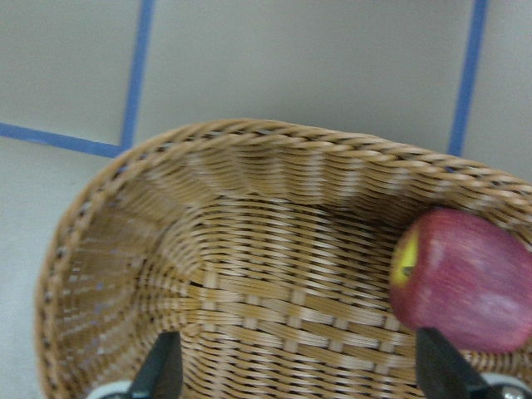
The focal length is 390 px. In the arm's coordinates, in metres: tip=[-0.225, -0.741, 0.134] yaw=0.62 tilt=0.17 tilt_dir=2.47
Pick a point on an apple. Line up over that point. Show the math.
Apple: pixel (460, 272)
Spot straight below the gripper: (293, 289)
Error right in the picture ≈ 0.094 m
Error up in the picture ≈ 0.018 m
Picture right, in the arm's axes = (cos(yaw), sin(yaw)) = (cos(0.62), sin(0.62)) = (0.814, 0.581)
Picture up, in the arm's axes = (-sin(yaw), cos(yaw)) = (-0.581, 0.814)
Move = error right * picture right + error up * picture up = 0.094 * (0.814, 0.581) + 0.018 * (-0.581, 0.814) = (0.066, 0.069) m
Goal = tip + move = (-0.225, -0.741) + (0.066, 0.069) = (-0.159, -0.672) m
Length of the move = sqrt(0.066^2 + 0.069^2) = 0.095 m
Lined up before moving (within 0.02 m)? 0.095 >= 0.02, so no
